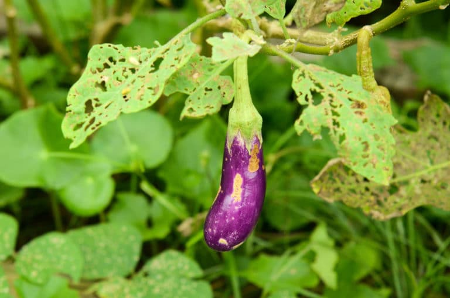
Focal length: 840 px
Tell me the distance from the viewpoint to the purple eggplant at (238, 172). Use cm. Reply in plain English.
In this image, the depth of the purple eggplant at (238, 172) is roughly 68.2 cm.
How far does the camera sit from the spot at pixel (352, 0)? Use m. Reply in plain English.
In this image, the depth of the spot at pixel (352, 0) is roughly 0.688 m.
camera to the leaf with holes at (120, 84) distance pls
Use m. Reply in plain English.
The depth of the leaf with holes at (120, 84) is 0.669 m.
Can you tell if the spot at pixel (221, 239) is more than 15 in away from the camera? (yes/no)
Yes.
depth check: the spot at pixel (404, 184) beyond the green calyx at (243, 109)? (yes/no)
Yes.
